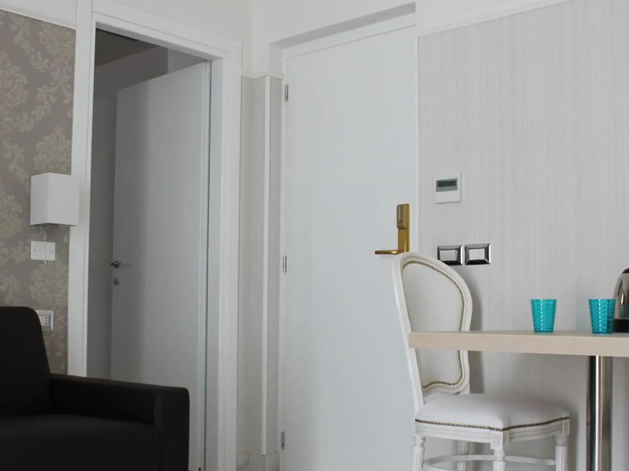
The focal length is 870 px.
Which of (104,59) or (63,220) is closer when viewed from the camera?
(63,220)

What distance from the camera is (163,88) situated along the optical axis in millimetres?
4742

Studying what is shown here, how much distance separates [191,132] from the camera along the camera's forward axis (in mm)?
4519

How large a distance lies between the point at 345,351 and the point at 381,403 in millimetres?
311

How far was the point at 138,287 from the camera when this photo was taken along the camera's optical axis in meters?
4.78

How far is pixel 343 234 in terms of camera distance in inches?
166

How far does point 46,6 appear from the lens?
3.63 m

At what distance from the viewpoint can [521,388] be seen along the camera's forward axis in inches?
137

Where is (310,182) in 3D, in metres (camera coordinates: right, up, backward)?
(-0.02, 0.27, -4.39)

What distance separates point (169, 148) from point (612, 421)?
8.79 feet

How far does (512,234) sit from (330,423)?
1331 mm

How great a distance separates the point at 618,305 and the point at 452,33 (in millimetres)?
1465

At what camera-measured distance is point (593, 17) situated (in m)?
3.41

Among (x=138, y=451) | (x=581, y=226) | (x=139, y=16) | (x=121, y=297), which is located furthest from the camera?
(x=121, y=297)

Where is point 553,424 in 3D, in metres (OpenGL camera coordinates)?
(0.84, -0.67, -3.10)

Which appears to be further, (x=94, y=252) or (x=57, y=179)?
(x=94, y=252)

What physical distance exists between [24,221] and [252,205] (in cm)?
134

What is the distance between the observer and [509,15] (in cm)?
363

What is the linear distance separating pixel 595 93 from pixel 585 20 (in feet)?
0.95

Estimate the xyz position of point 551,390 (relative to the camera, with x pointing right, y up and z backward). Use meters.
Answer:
(0.92, -0.60, -3.41)

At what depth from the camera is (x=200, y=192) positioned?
14.5ft

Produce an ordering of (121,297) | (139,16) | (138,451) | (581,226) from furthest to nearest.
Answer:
(121,297), (139,16), (581,226), (138,451)

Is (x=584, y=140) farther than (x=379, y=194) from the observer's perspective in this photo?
No
